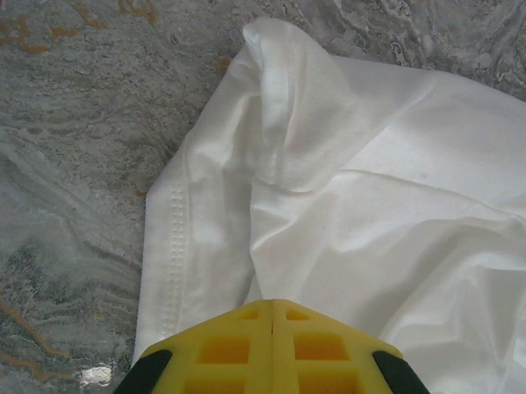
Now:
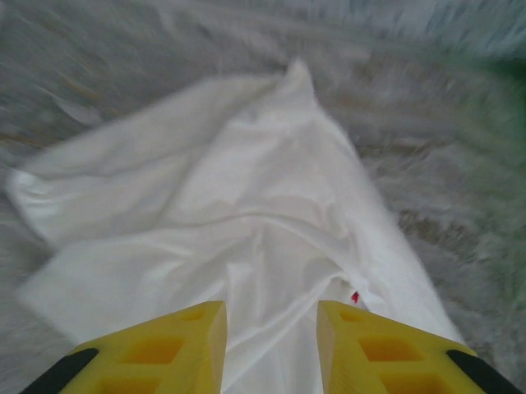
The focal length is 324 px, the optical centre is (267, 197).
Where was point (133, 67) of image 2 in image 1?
out of view
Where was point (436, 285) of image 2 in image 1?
out of view
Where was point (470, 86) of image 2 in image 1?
out of view
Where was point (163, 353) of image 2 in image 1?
on the gripper
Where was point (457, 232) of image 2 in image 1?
out of view
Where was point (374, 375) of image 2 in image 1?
on the gripper
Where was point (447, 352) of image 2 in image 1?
on the gripper
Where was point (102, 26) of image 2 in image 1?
out of view
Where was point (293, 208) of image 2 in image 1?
out of view
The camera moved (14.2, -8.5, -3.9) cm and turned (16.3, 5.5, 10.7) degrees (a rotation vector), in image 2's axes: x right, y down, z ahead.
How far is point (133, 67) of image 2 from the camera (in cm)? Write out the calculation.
In image 1: out of view, so can't triangulate
Depth by eye ≈ 25.4 cm
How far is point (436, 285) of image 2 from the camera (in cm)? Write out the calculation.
In image 1: out of view, so can't triangulate
Depth by eye ≈ 32.9 cm
